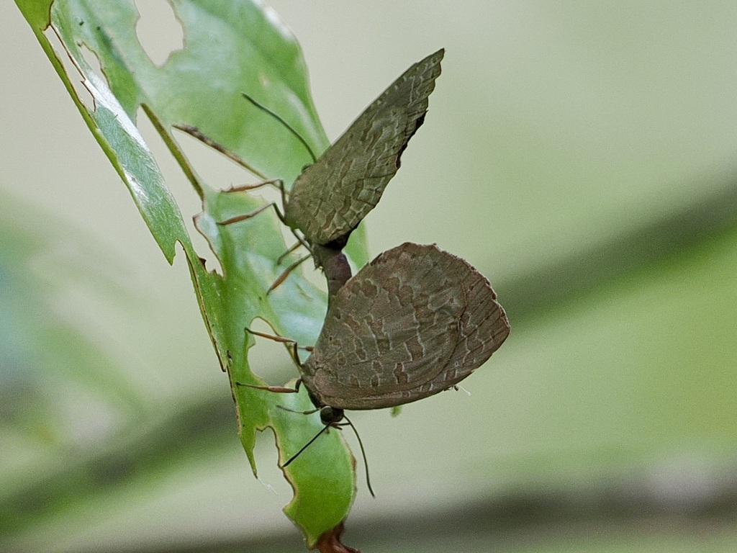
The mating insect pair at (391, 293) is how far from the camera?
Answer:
12.3 centimetres
